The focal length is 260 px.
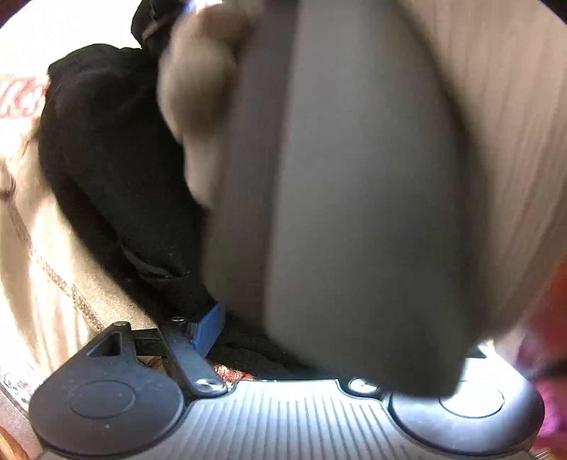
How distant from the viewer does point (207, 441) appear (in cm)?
4.1

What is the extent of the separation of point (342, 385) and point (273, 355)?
78mm

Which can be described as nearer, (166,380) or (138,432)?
(138,432)

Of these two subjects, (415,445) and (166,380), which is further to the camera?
(166,380)

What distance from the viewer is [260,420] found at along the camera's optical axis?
1.93 inches

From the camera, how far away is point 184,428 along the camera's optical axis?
0.143ft

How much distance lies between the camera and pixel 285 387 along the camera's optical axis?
0.201 ft

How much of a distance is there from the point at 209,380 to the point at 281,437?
28 mm

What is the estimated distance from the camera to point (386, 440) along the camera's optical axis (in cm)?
4.1

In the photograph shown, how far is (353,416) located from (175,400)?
0.138 ft

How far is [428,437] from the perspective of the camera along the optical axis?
1.51 inches

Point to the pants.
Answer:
(117, 170)

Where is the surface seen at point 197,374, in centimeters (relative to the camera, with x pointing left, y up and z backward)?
(2.5, -3.7, -6.6)

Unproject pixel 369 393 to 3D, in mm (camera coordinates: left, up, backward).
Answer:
(-22, -39, -59)

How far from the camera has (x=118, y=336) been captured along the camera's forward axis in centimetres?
8.1

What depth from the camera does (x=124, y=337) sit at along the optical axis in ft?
0.258
